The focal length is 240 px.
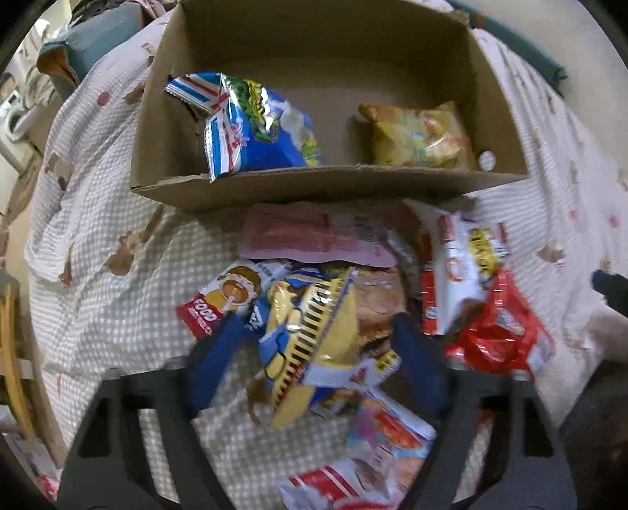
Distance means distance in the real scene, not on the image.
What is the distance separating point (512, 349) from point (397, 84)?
0.900 ft

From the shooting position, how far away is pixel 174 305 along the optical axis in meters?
0.146

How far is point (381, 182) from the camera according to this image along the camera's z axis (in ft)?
0.455

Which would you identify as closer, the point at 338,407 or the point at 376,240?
the point at 338,407

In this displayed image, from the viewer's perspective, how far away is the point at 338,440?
0.125 meters

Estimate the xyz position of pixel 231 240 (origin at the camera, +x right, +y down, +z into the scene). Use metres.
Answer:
(-0.062, -0.008, 0.172)

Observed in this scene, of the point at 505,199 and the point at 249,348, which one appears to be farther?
the point at 505,199

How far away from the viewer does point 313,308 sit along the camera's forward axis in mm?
103

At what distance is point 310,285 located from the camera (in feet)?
0.375

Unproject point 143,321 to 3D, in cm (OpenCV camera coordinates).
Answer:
(-12.3, 5.0, 13.6)

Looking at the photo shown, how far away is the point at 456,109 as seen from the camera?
7.16 inches

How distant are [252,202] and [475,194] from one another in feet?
0.702

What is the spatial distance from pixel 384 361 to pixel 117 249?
0.754 ft

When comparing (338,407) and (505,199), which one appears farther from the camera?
(505,199)

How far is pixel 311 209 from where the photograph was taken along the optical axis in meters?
0.182

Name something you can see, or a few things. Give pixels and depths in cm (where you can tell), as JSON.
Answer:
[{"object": "pink packet", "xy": [314, 235], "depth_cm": 17.0}, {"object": "blue snack bag", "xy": [258, 126], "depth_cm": 11.7}, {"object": "yellow snack bag", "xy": [420, 137], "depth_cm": 17.6}, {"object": "cardboard box", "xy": [314, 188]}]

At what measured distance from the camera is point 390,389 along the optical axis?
5.49 inches

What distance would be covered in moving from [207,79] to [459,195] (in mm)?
229
